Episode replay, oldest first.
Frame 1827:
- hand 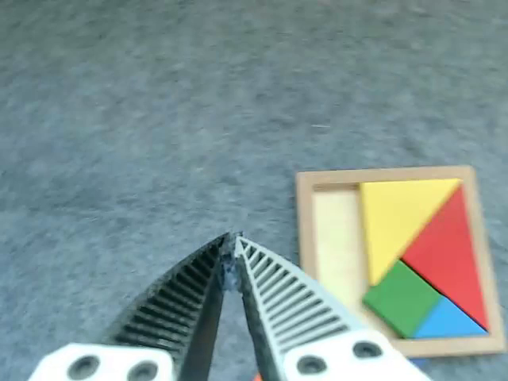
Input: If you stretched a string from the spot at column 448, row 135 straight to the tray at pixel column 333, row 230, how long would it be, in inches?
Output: 4.4 inches.
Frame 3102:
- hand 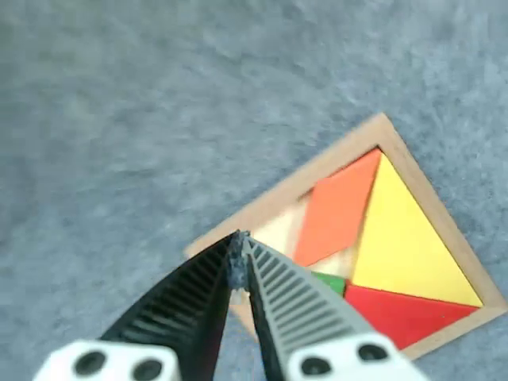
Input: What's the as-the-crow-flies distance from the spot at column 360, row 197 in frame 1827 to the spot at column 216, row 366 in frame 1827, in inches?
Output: 5.7 inches.
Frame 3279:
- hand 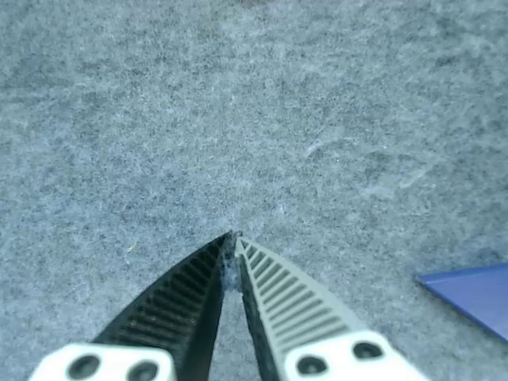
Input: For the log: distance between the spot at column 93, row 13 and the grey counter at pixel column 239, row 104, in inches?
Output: 2.9 inches.
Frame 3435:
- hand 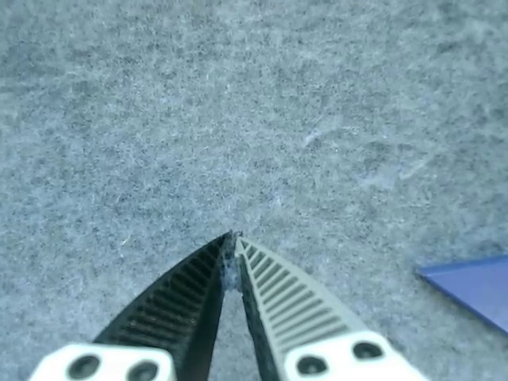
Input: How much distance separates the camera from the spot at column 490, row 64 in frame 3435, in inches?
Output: 5.2 inches.
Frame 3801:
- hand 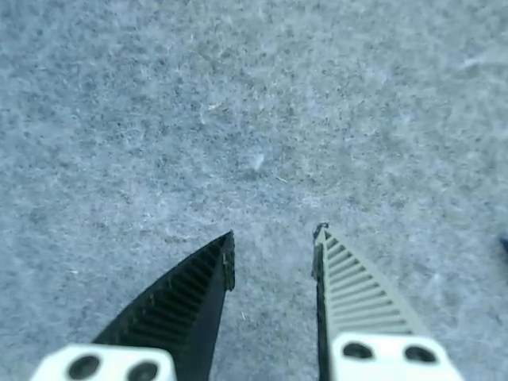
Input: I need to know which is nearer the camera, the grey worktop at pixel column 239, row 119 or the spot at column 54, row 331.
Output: The grey worktop at pixel column 239, row 119.
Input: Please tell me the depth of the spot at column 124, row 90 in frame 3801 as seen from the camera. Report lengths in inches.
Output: 5.1 inches.
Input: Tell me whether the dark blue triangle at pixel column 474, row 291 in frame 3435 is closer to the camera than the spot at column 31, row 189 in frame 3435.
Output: Yes.
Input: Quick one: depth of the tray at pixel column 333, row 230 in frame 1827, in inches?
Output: 9.6 inches.
